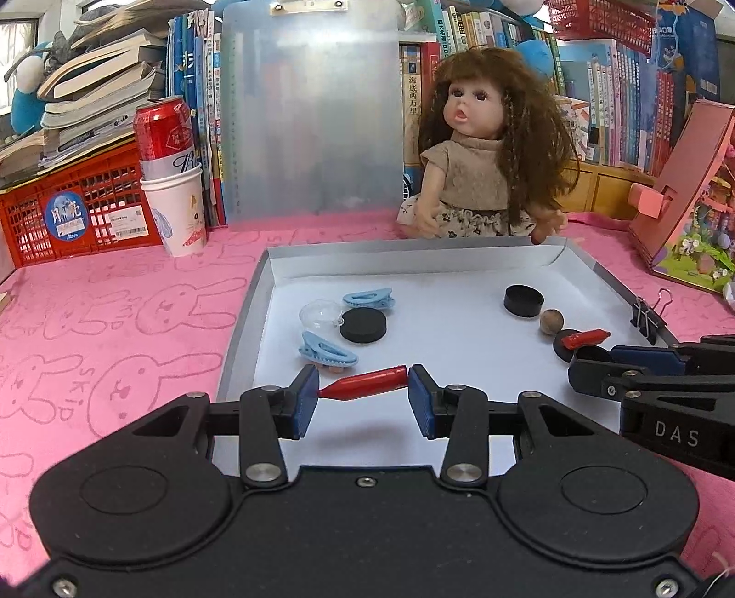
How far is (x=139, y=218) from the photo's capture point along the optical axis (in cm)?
37.9

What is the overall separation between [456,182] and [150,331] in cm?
33.1

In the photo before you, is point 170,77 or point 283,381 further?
point 170,77

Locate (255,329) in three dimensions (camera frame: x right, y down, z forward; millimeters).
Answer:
(-77, 27, 228)

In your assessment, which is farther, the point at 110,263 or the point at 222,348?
the point at 110,263

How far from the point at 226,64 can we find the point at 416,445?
445 mm

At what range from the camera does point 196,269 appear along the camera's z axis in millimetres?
333

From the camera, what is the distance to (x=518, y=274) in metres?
0.305

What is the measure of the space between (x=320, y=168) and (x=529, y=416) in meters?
0.390

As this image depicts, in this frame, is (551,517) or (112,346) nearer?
(551,517)

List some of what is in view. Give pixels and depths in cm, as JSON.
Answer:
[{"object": "red peg", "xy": [365, 382], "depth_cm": 15.5}, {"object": "tray", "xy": [257, 299], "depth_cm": 24.4}]

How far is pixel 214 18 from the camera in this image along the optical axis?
29.1 cm

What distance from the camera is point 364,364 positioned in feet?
0.708

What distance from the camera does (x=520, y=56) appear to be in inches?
10.57

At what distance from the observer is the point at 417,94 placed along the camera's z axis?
14.71 inches

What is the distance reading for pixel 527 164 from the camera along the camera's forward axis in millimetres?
315

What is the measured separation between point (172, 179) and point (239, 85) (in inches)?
5.94

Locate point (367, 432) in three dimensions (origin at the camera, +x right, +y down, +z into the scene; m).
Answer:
(0.001, 0.076, 0.173)
